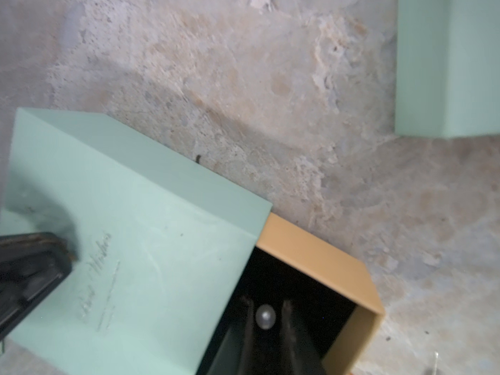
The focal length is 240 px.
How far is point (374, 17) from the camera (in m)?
0.091
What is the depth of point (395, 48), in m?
0.092
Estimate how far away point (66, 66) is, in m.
0.115
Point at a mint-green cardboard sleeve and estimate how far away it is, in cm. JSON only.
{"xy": [160, 227], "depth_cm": 8.3}
